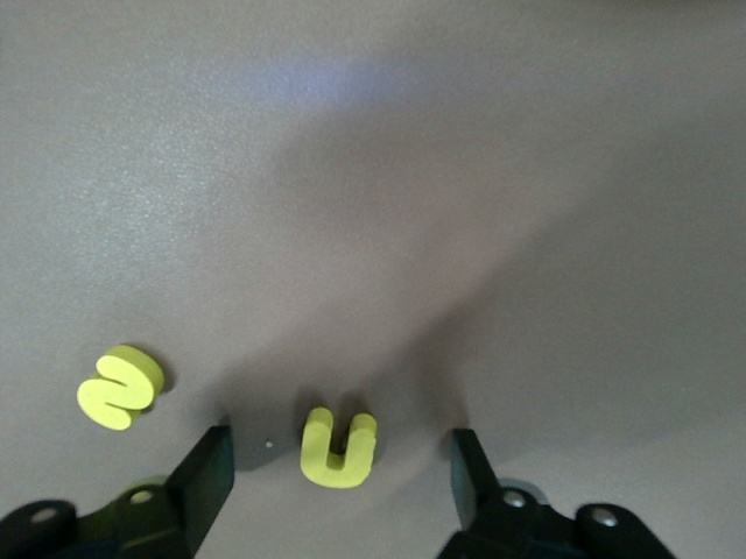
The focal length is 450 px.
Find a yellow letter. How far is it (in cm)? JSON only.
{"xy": [128, 383], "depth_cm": 13.6}
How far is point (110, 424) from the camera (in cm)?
14.0
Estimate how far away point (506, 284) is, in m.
0.13
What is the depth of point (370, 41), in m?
0.12
